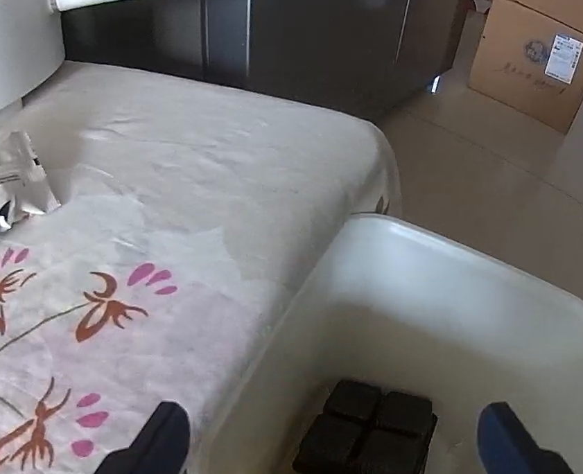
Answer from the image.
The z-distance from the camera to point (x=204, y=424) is 143 millimeters.
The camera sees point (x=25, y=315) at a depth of 166 millimeters.
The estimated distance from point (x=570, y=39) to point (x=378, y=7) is 636 millimeters.
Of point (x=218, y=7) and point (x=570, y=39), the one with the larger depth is point (x=570, y=39).
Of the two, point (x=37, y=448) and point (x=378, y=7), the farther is point (x=378, y=7).
